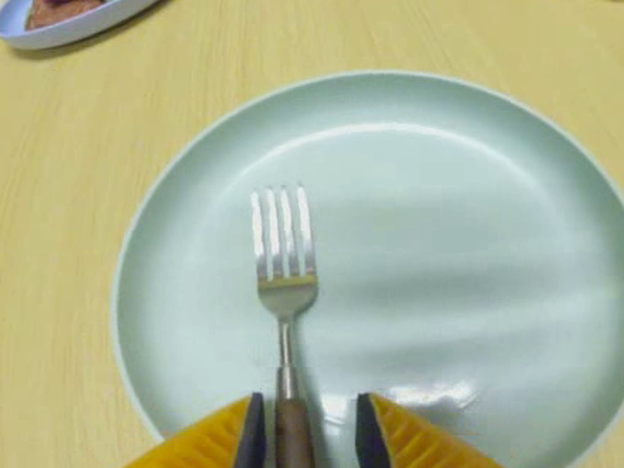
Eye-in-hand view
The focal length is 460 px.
> quick q: point (589, 221) farther from cam than point (547, 60)? Format: JSON
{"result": false}
> distance from camera to point (499, 315)? [cm] No need to be exact. Format: JSON
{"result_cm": 16}
> I'd like to know which is nearer the camera: point (172, 113) or point (80, 317). Format: JSON
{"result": "point (80, 317)"}
> i need the depth for point (592, 189)
[cm] No need to be exact. Format: JSON
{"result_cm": 17}
> What depth does the camera see point (294, 320) at? [cm] No need to be exact. Format: JSON
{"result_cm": 17}
